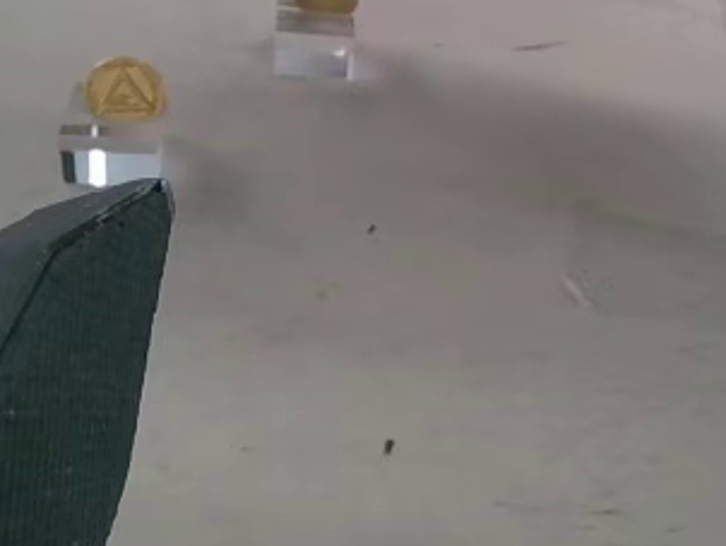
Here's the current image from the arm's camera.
Operator: How wide does the gold coin @ column 126, row 92 measure?
A. 3.4 cm B. 2.1 cm
Robot: B
